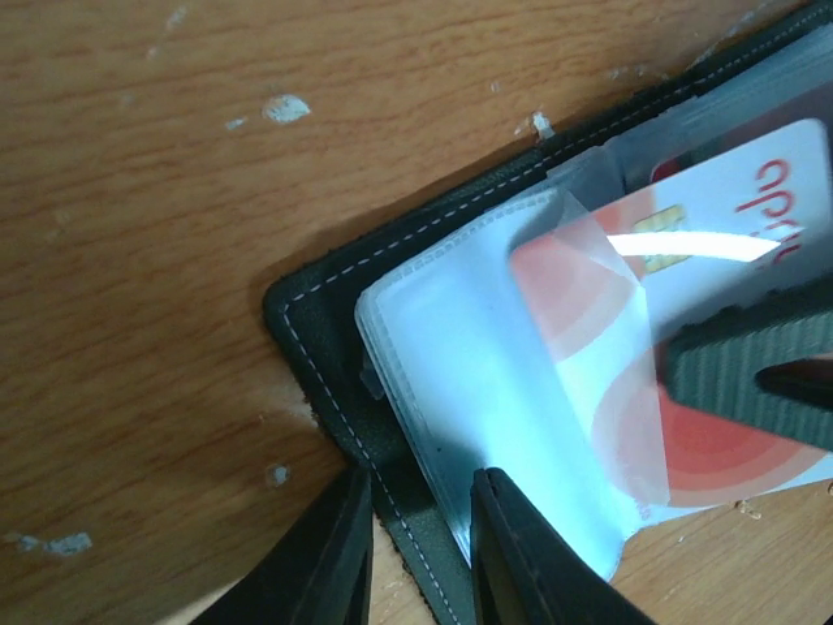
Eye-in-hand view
fingertip-to-black card holder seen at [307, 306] lateral offset (centimeters): left by 1.8
the black card holder height off gripper centerline, wrist view (centimeters): up by 3.8
